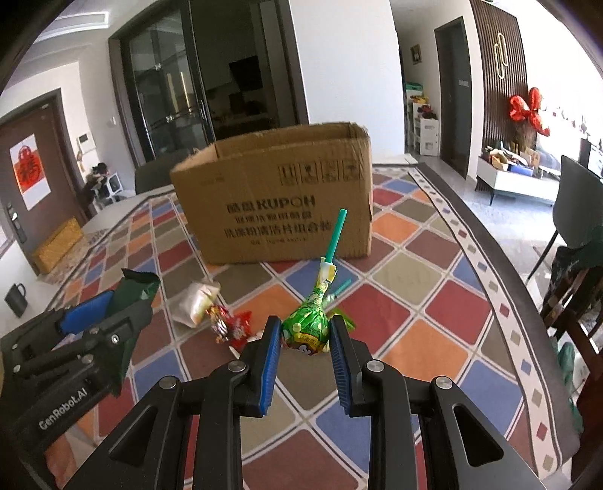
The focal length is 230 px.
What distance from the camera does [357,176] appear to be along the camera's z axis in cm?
21.9

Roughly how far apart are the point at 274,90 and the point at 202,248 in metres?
1.541

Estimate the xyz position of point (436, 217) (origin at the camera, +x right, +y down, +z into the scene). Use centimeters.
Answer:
(22.3, -7.2, 34.5)

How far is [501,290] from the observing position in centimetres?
20.8

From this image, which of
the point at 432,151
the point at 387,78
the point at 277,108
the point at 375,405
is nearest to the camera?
the point at 375,405

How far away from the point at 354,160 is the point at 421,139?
350.1 cm

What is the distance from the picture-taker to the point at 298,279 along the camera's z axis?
0.282m

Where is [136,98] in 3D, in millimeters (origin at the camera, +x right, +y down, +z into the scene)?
(-1410, -1357, 1199)

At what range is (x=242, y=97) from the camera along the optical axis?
9.392ft

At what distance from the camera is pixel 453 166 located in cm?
249.1

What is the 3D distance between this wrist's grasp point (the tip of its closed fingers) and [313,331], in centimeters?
2.1

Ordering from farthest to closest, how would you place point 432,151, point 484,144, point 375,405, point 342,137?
1. point 432,151
2. point 484,144
3. point 342,137
4. point 375,405

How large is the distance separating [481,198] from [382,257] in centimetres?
236.6

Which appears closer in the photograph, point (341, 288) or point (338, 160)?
point (338, 160)

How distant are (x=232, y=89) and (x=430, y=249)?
150.41 inches

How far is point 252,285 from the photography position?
0.284 m

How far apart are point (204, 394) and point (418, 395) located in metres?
0.071

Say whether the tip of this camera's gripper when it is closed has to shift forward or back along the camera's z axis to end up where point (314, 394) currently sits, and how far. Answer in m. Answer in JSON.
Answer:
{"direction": "forward", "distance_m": 0.042}

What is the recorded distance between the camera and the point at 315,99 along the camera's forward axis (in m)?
1.150

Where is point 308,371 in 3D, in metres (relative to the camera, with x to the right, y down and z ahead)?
(0.003, 0.098, 0.189)

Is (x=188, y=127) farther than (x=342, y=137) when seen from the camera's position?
Yes

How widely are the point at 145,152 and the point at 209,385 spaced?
2238mm

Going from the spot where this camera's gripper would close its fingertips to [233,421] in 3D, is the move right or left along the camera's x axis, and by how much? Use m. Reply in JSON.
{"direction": "left", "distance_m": 0.022}

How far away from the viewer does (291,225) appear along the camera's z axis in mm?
267

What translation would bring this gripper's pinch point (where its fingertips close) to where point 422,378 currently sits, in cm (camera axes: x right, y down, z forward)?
(10.0, 6.6, 3.4)

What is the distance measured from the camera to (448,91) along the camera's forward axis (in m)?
2.112

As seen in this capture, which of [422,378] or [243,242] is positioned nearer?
[422,378]
